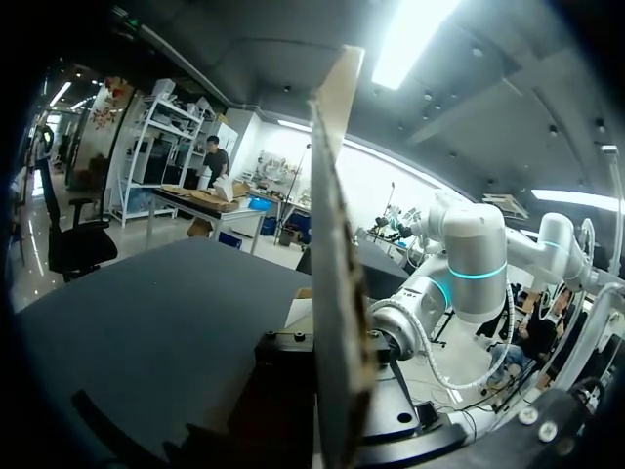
[request] Depth comparison between point (208,91) and point (255,87): which is farther?
[reply] Point (255,87)
[request] is point (392,166) nearer to camera compared to point (206,104)
(yes/no)
[reply] No
[request] depth of point (251,223)
I need it in metres. No need to be exact.
[reply] 3.7 m
[request] Relative to the camera, is point (249,72) nearer than point (277,190)? (yes/no)
[reply] Yes
[request] Point (206,104) and point (249,72): distance? I need it in metres. No need to be exact.
[reply] 1.3 m
